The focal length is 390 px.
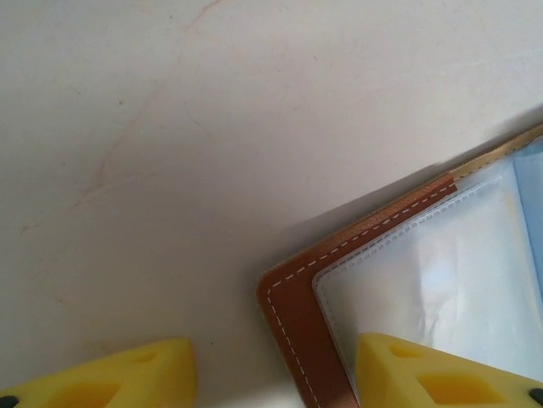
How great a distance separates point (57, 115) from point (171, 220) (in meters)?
0.030

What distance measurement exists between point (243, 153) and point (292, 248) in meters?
0.025

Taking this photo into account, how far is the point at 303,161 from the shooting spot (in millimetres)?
91

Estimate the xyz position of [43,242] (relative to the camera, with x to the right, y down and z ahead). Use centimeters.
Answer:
(-4.6, 0.8, 7.7)

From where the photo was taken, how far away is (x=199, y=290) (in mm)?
89

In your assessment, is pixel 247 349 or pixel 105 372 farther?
pixel 247 349

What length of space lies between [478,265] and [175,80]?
0.297 ft

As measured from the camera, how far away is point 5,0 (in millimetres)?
69

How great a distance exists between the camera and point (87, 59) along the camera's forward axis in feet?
0.243

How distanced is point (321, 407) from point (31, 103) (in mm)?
94

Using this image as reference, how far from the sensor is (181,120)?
0.081 metres

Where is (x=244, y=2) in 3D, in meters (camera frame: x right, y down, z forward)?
(-0.006, -0.042, 0.081)

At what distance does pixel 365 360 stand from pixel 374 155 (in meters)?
0.047

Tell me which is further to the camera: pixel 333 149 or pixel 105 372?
pixel 333 149

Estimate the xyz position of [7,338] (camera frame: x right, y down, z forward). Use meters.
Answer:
(-0.054, 0.028, 0.079)

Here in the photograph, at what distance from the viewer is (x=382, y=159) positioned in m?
0.096

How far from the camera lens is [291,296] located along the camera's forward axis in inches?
3.53

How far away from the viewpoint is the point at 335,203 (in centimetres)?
9.5

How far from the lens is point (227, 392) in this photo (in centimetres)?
9.5

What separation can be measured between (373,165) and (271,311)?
0.139 feet
